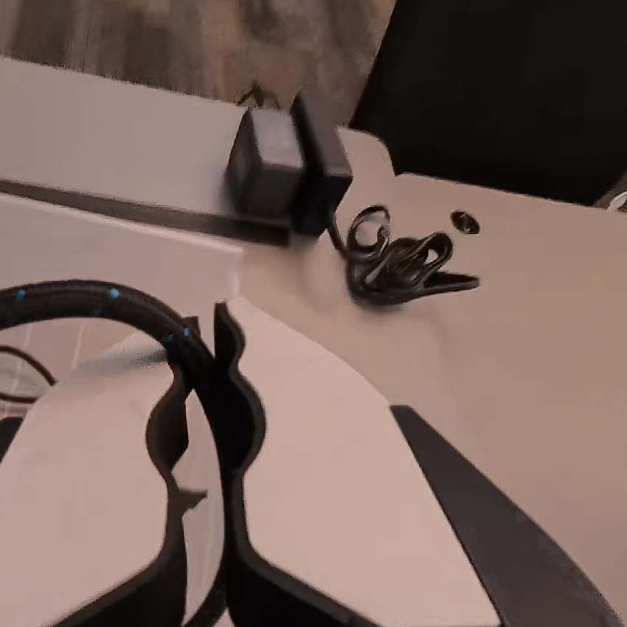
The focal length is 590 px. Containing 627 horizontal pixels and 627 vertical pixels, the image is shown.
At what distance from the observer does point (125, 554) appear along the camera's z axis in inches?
2.67

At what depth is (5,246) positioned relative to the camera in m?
0.334

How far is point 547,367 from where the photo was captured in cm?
58.3

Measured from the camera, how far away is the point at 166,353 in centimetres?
10.8

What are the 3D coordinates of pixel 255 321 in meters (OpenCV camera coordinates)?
(-0.013, 0.003, 0.120)

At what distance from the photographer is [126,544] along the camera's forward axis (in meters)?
0.069

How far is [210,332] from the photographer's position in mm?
397

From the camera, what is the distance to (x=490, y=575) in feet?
0.238

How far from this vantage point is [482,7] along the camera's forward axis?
74.2 centimetres

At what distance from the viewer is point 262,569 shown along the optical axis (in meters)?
0.069
